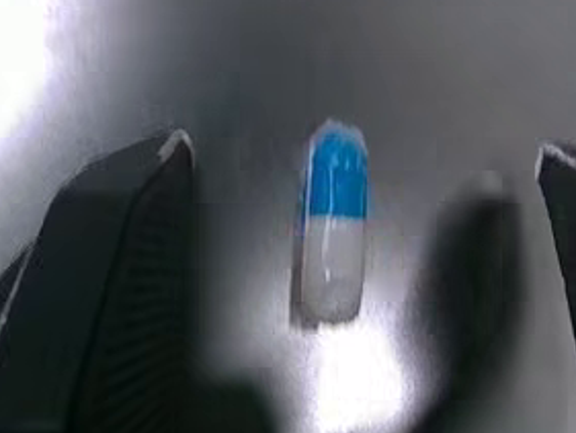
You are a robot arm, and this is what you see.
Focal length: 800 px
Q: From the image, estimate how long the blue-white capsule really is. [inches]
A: 1.1 inches.
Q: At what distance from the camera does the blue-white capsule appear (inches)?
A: 4.3 inches.
